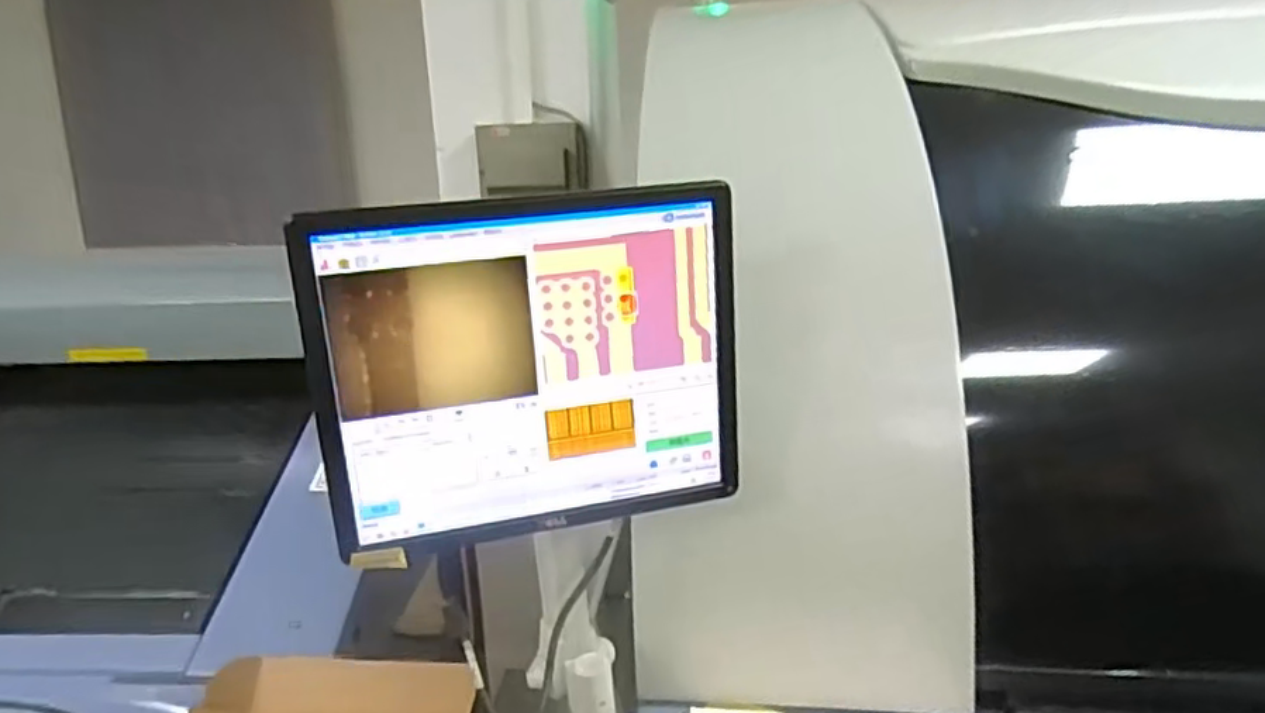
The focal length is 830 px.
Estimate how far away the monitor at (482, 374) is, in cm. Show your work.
Opposite edges: (305, 368), (736, 368)
Physical size: about 38.8 cm
Size in the image = 736 - 305 = 431 px
Depth = focal length * physical size / size in the image = 830 * 38.8 / 431 = 74.7 cm
